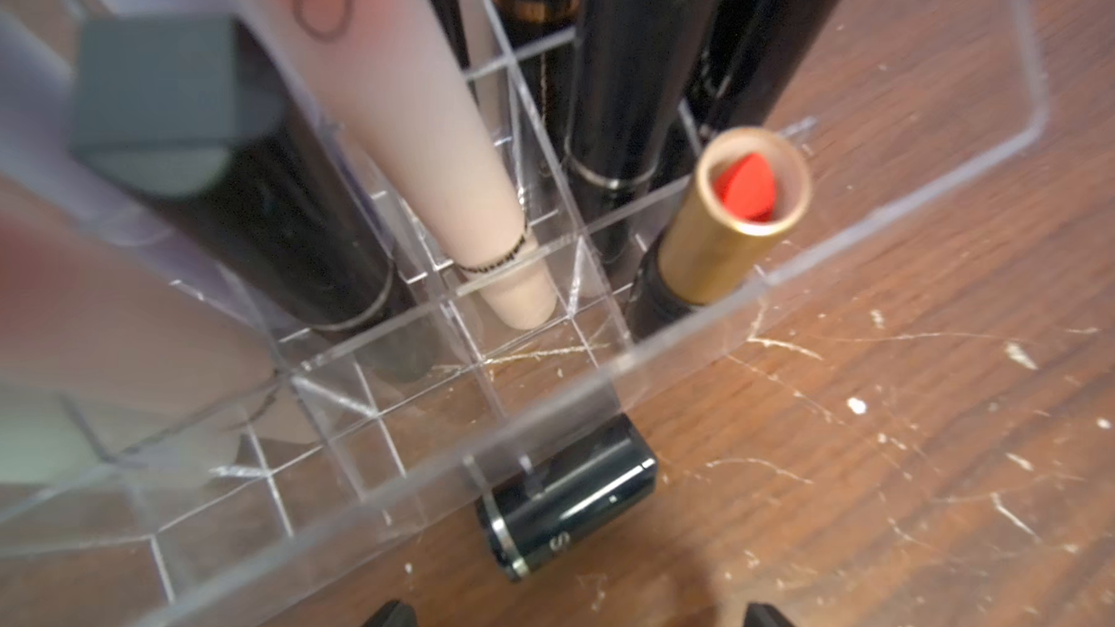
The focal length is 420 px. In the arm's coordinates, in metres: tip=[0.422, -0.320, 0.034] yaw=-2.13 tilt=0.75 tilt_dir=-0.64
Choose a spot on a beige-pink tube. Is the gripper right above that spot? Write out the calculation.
Beige-pink tube: at (430, 165)
Going straight down, the gripper lands at: (571, 602)
Error right in the image ≈ -0.027 m
Error up in the image ≈ 0.072 m
Image right, in the arm's axes = (cos(yaw), sin(yaw)) = (cos(-2.13), sin(-2.13)) = (-0.531, -0.848)
Image up, in the arm's axes = (-sin(yaw), cos(yaw)) = (0.848, -0.531)
Move = error right × image right + error up × image up = -0.027 × (-0.531, -0.848) + 0.072 × (0.848, -0.531) = (0.075, -0.015) m
Target = tip + move = (0.422, -0.320) + (0.075, -0.015) = (0.497, -0.335) m
Distance to move = √(0.075² + (-0.015)²) = 0.076 m
Lined up (within 0.02 m)? 0.076 ≥ 0.02, so no
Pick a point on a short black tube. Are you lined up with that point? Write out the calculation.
Short black tube: at (568, 496)
Going straight down, the gripper lands at: (571, 602)
Error right in the image ≈ -0.002 m
Error up in the image ≈ 0.024 m
Image right, in the arm's axes = (cos(yaw), sin(yaw)) = (cos(-2.13), sin(-2.13)) = (-0.531, -0.848)
Image up, in the arm's axes = (-sin(yaw), cos(yaw)) = (0.848, -0.531)
Move = error right × image right + error up × image up = -0.002 × (-0.531, -0.848) + 0.024 × (0.848, -0.531) = (0.021, -0.011) m
Target = tip + move = (0.422, -0.320) + (0.021, -0.011) = (0.443, -0.331) m
Distance to move = √(0.021² + (-0.011)²) = 0.024 m
Lined up (within 0.02 m)? 0.024 ≥ 0.02, so no
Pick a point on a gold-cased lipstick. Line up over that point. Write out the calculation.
Gold-cased lipstick: at (720, 243)
Going straight down, the gripper lands at: (571, 602)
Error right in the image ≈ 0.020 m
Error up in the image ≈ 0.059 m
Image right, in the arm's axes = (cos(yaw), sin(yaw)) = (cos(-2.13), sin(-2.13)) = (-0.531, -0.848)
Image up, in the arm's axes = (-sin(yaw), cos(yaw)) = (0.848, -0.531)
Move = error right × image right + error up × image up = 0.020 × (-0.531, -0.848) + 0.059 × (0.848, -0.531) = (0.039, -0.048) m
Target = tip + move = (0.422, -0.320) + (0.039, -0.048) = (0.461, -0.368) m
Distance to move = √(0.039² + (-0.048)²) = 0.062 m
Lined up before moving (within 0.02 m)? 0.062 ≥ 0.02, so no
